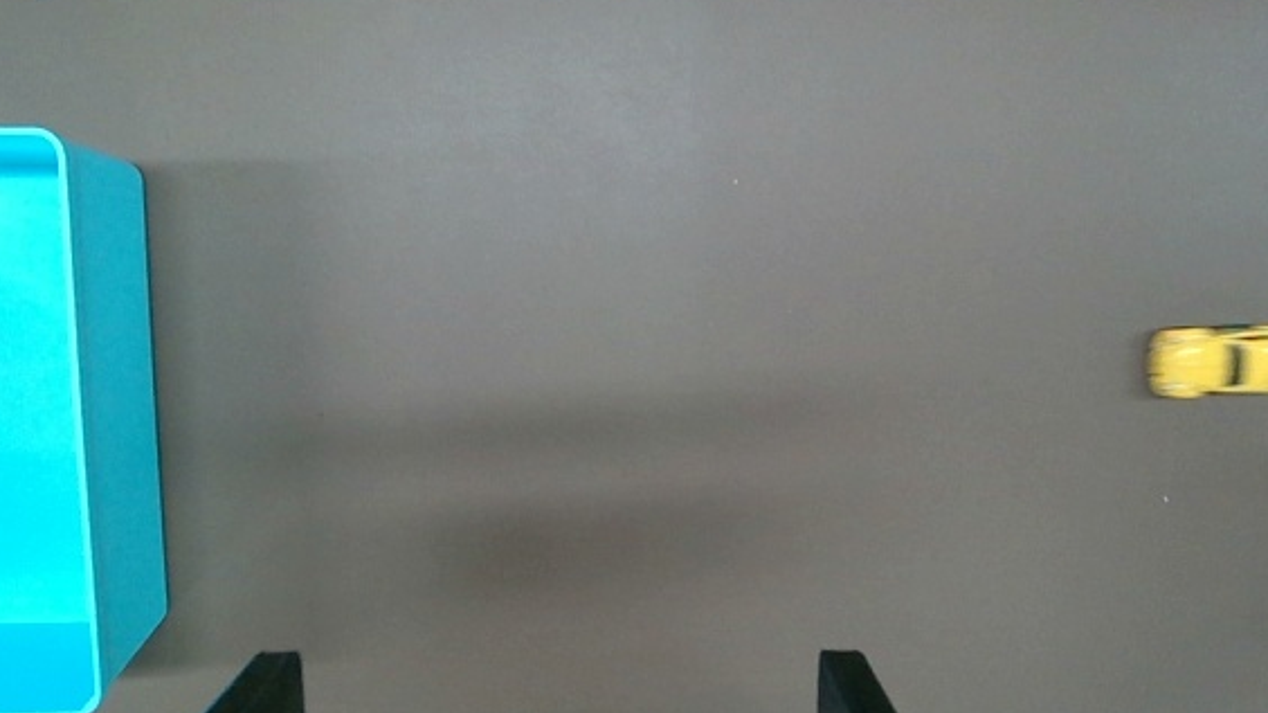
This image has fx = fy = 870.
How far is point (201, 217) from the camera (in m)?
0.534
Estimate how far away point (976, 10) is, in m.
0.541
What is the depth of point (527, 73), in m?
0.532
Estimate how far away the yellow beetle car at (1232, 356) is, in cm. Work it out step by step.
Real size ≈ 4.4 cm
Endpoints: (1231, 327), (1234, 392)
Size in the image = √((1234 − 1231)² + (392 − 327)²) = 65 px
Depth = focal length × real size / size in the image = 870 × 4.4 / 65 = 58.9 cm
